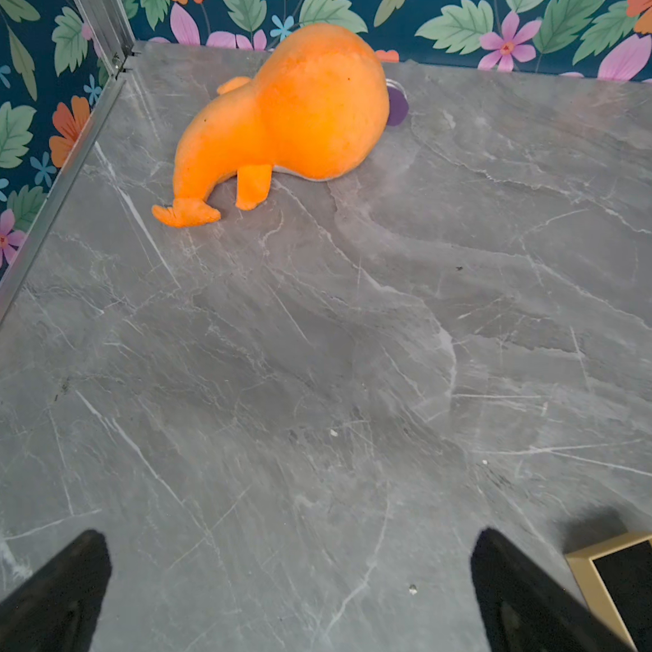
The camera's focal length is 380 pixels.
* **three-part TCP move to the tan box at (x=582, y=560):** 17.5 cm right; 13.2 cm down; 8.5 cm forward.
* **jaw tips to the orange plush toy at (x=298, y=121) forward along the approach axis:** 28.1 cm.
* **lateral gap from the gripper to the orange plush toy at (x=298, y=121):** 0.1 cm right.
